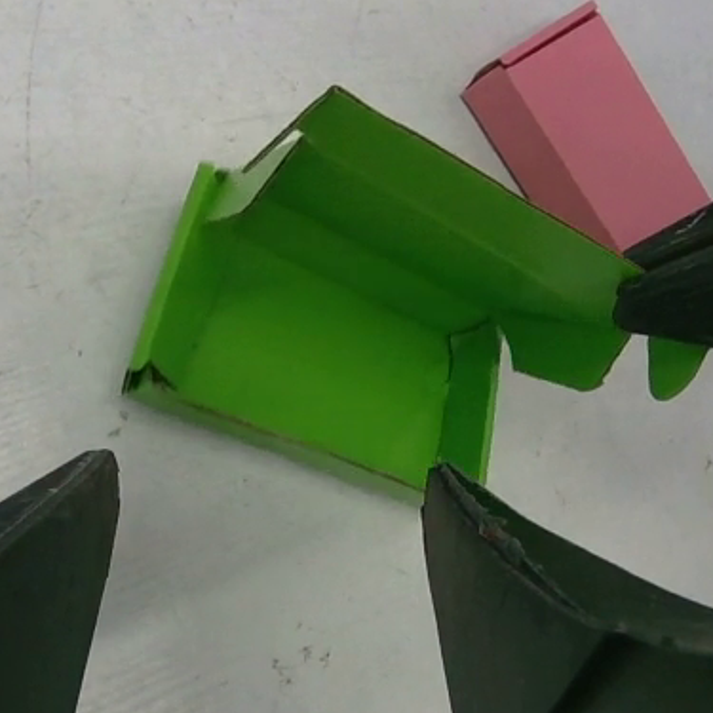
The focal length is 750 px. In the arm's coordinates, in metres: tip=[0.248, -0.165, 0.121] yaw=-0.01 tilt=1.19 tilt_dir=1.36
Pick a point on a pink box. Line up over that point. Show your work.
Pink box: at (565, 109)
Spot straight below the gripper: (136, 515)
Offset right in the picture ≈ 0.175 m
Offset up in the picture ≈ 0.186 m
Picture right, in the arm's axes = (cos(yaw), sin(yaw)) = (cos(-0.01), sin(-0.01)) = (1.000, -0.010)
Picture up, in the arm's axes = (-sin(yaw), cos(yaw)) = (0.010, 1.000)
Move = offset right × picture right + offset up × picture up = 0.175 × (1.000, -0.010) + 0.186 × (0.010, 1.000) = (0.177, 0.184) m
Target = tip + move = (0.248, -0.165) + (0.177, 0.184) = (0.425, 0.019) m
Length of the move = √(0.177² + 0.184²) = 0.255 m
Lined up already (within 0.02 m)? 0.255 ≥ 0.02, so no
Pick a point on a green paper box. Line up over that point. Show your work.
Green paper box: at (345, 280)
Spot straight below the gripper: (136, 515)
Offset right in the picture ≈ 0.070 m
Offset up in the picture ≈ 0.090 m
Picture right, in the arm's axes = (cos(yaw), sin(yaw)) = (cos(-0.01), sin(-0.01)) = (1.000, -0.010)
Picture up, in the arm's axes = (-sin(yaw), cos(yaw)) = (0.010, 1.000)
Move = offset right × picture right + offset up × picture up = 0.070 × (1.000, -0.010) + 0.090 × (0.010, 1.000) = (0.071, 0.089) m
Target = tip + move = (0.248, -0.165) + (0.071, 0.089) = (0.319, -0.076) m
Length of the move = √(0.071² + 0.089²) = 0.114 m
Lined up already (within 0.02 m)? 0.114 ≥ 0.02, so no
